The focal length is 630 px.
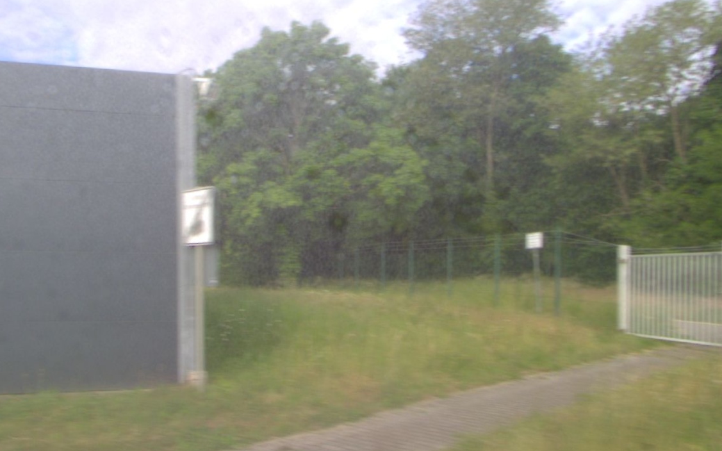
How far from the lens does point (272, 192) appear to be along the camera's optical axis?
2819cm

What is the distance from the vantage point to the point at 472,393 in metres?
7.91

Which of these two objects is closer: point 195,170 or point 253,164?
point 195,170

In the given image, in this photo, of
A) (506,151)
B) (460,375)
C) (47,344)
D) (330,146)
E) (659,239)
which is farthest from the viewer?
(506,151)

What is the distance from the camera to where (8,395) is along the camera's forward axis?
6.67m

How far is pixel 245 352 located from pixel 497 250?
1404 inches

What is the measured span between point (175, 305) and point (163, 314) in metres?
0.19

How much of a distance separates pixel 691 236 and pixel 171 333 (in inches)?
925

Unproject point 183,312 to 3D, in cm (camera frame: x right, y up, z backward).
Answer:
(-218, -102, -746)

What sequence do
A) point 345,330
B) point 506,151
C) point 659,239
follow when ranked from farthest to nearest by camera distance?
point 506,151
point 659,239
point 345,330

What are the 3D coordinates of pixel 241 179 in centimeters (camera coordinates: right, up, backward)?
(-543, 199, -2818)

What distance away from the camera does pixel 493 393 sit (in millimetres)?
7974

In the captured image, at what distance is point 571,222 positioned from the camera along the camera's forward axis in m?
33.1

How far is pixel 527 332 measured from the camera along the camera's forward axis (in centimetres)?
1247

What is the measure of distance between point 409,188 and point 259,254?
1653 cm

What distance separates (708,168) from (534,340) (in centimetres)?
1969

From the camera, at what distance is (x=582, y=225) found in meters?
37.1

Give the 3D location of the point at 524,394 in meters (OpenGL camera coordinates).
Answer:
(1.98, -2.01, -7.89)

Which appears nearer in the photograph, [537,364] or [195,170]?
[195,170]

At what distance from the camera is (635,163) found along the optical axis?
34.4 meters

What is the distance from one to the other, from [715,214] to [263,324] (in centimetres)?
2386

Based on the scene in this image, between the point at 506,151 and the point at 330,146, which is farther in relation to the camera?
the point at 506,151

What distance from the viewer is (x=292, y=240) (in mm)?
31607
